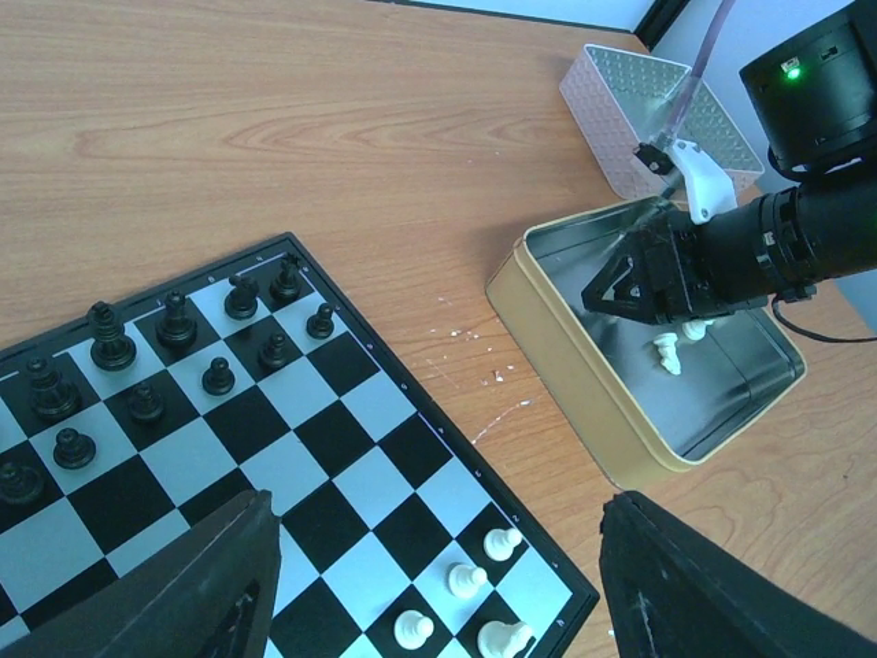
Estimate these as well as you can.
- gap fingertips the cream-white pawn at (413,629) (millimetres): 173
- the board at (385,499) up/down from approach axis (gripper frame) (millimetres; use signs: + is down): 122
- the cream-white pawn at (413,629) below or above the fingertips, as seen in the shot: below
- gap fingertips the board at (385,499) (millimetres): 188
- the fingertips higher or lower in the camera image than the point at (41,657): higher
